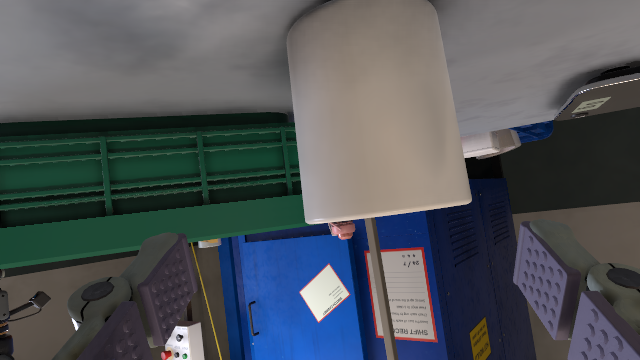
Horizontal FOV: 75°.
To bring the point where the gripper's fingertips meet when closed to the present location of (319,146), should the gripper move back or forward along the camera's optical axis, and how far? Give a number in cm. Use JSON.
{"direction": "forward", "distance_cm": 4.2}

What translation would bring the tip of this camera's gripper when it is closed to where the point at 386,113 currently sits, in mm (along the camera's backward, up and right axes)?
(-30, 52, 17)

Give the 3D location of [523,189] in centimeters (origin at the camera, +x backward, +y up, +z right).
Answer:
(-258.9, -5.9, 127.2)

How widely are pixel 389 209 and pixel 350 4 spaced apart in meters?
0.087

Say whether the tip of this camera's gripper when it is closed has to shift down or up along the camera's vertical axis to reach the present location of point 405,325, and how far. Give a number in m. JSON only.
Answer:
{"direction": "down", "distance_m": 0.504}

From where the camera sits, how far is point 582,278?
104mm

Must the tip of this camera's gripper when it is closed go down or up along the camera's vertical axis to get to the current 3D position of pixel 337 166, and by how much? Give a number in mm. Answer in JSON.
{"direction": "up", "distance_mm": 30}

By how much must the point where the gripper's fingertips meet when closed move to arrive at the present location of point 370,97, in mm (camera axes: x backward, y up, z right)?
(-32, 59, 11)

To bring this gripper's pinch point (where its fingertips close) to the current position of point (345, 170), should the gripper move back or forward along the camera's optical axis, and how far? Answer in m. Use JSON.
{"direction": "forward", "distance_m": 0.033}

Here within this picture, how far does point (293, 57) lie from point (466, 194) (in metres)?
0.100

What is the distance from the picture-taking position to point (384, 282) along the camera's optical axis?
4.512ft

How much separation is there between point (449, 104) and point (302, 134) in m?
0.067

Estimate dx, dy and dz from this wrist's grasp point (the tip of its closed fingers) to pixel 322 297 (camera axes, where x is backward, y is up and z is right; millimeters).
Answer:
(-1538, -451, 0)

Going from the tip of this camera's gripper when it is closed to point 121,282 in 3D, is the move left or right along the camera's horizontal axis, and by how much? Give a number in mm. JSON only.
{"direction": "left", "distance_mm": 63}

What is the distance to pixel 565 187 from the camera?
245.5cm

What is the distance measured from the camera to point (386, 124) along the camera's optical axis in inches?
6.59

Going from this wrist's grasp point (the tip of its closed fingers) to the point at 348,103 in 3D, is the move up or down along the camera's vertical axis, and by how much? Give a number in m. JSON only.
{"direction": "up", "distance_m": 0.057}

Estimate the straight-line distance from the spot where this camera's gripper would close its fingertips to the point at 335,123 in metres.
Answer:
0.061

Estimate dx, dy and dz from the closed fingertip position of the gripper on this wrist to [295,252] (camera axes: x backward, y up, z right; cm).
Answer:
(-161.9, -28.3, -11.4)

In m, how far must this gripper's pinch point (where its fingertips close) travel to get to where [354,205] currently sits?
0.035
